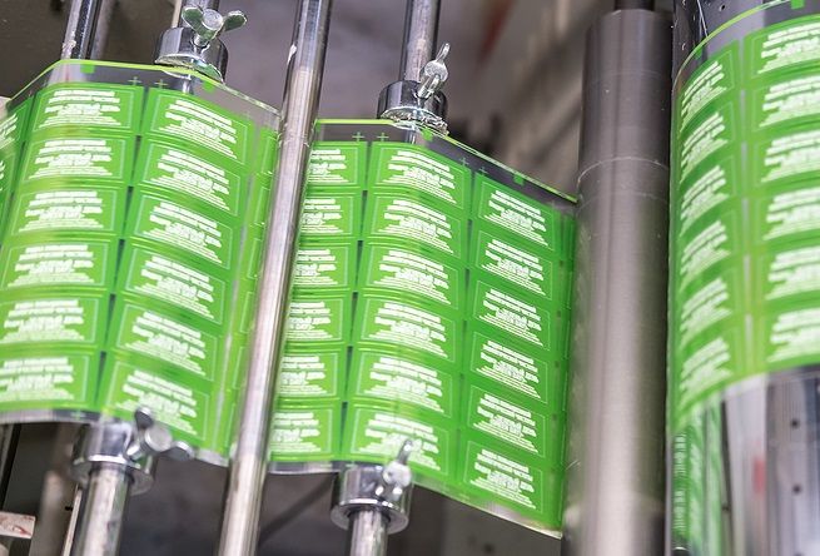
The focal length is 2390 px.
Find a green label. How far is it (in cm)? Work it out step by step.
Pixel: (68, 211)
Endpoints: (13, 213), (123, 208)
Apparent size = √((123 - 13)² + (213 - 208)²) = 110 px
Physical size ≈ 7.3 cm
Distance from the camera = focal length × physical size / apparent size = 2390 × 7.3 / 110 = 158.6 cm
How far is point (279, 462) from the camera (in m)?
1.560
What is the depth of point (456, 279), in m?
1.646
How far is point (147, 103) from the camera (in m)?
1.640
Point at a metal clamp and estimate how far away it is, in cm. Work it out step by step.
Pixel: (127, 448)
Endpoints: (74, 453), (189, 446)
Apparent size = √((189 - 74)² + (453 - 446)²) = 115 px
Physical size ≈ 7.3 cm
Distance from the camera = focal length × physical size / apparent size = 2390 × 7.3 / 115 = 151.7 cm
